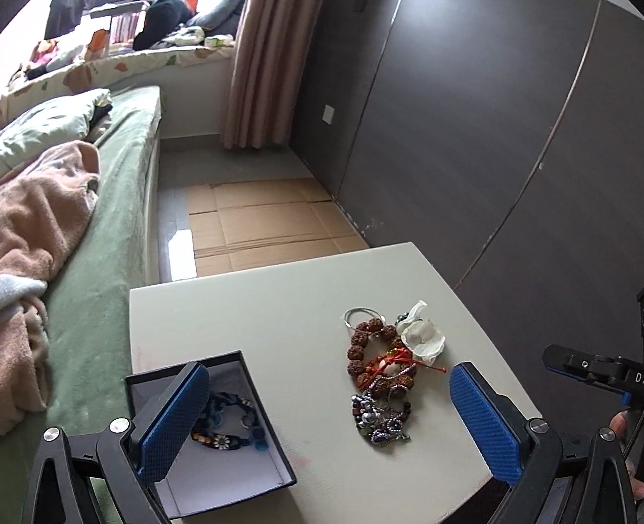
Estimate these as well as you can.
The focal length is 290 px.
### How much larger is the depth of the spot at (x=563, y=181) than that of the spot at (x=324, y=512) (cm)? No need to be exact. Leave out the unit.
28

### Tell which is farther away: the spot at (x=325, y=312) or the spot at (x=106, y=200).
spot at (x=106, y=200)

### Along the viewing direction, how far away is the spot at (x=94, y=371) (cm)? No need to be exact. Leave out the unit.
21

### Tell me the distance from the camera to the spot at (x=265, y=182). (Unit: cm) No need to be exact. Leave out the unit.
138

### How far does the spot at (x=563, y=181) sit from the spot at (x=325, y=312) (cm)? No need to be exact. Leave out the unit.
60

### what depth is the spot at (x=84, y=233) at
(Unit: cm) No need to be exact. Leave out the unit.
33

